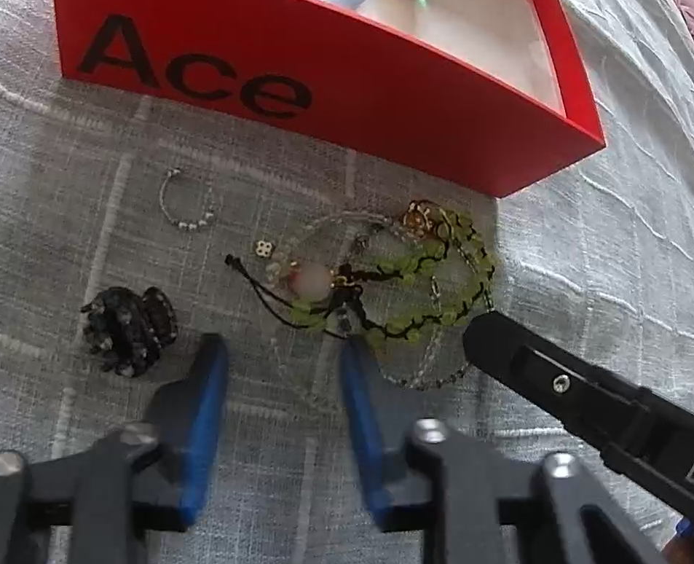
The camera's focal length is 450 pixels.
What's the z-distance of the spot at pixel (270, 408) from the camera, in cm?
Approx. 12.5 centimetres.

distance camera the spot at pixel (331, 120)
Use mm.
Approx. 135 millimetres.

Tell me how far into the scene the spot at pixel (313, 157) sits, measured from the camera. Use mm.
Approx. 144 millimetres.

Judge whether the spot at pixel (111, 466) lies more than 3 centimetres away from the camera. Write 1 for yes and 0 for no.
1

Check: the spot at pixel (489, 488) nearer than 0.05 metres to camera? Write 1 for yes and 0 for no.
0

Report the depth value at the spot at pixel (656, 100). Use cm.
Approx. 32.0 centimetres.

